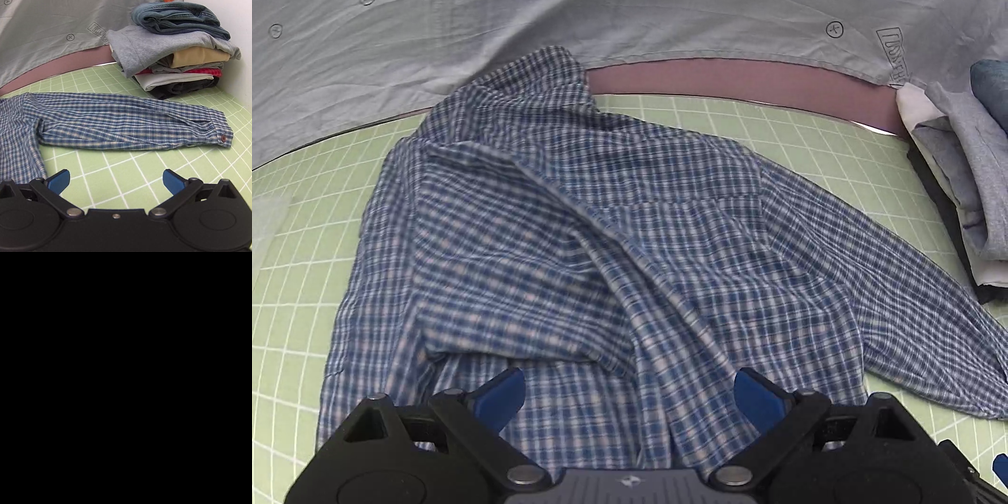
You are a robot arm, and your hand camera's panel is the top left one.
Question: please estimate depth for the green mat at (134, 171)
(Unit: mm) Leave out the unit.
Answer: 191

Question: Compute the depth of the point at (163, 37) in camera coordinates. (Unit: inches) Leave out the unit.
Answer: 9.7

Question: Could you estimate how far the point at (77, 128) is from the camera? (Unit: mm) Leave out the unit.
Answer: 217

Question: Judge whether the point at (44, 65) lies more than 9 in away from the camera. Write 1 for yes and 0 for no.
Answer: 1

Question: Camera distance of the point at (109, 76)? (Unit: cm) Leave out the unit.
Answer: 41.6

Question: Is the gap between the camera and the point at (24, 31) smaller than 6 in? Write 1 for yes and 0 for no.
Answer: 0

